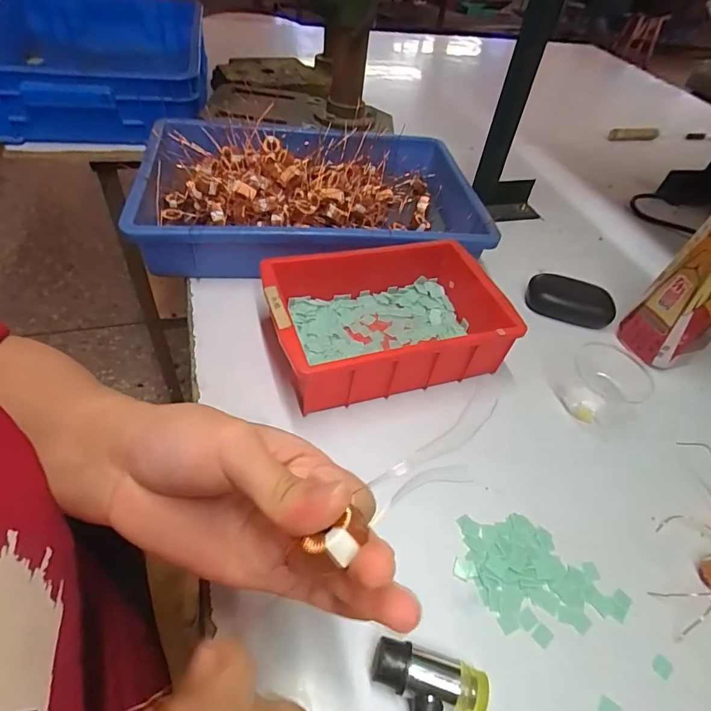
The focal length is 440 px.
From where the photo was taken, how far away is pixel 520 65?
1.539ft

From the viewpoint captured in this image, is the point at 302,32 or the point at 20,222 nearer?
the point at 302,32

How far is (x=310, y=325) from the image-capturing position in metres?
0.41

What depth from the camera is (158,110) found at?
0.60 metres

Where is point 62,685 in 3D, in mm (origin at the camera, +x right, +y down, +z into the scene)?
(-117, 132, 176)

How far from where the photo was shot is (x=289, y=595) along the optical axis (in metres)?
0.19

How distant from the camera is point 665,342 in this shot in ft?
1.35

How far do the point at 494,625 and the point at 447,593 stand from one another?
0.03m

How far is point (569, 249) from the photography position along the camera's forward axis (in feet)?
1.90

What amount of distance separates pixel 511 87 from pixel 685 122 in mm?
663

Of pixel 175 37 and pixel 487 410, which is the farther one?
pixel 175 37

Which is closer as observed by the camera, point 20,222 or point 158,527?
point 158,527

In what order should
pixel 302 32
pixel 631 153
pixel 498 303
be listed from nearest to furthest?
pixel 498 303 → pixel 631 153 → pixel 302 32

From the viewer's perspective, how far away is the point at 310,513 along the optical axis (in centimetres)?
15.2

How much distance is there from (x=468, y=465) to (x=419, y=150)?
17.27 inches

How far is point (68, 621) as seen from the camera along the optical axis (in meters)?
0.19

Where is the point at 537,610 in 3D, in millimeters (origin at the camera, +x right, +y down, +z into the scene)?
(115, 160, 276)

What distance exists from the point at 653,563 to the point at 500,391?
165 mm

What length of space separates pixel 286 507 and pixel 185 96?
63.6 centimetres

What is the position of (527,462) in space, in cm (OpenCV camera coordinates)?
(13.8, 8.6, 35.3)

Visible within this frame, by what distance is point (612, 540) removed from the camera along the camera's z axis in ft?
1.03

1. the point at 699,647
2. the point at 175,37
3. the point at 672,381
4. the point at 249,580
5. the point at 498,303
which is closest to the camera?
the point at 249,580

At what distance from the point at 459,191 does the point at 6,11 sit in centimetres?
80.4
